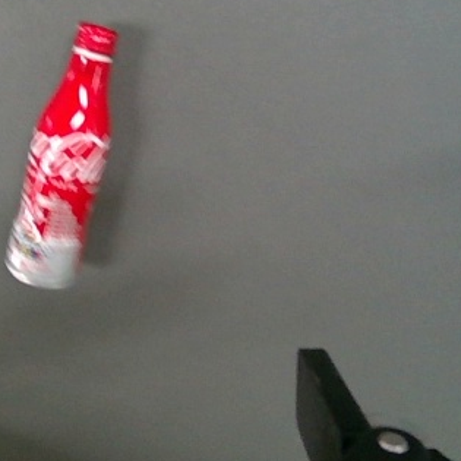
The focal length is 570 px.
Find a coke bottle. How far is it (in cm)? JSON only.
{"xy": [68, 158], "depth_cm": 37.4}
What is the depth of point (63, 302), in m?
0.46
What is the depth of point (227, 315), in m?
0.45
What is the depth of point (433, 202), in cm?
42.5
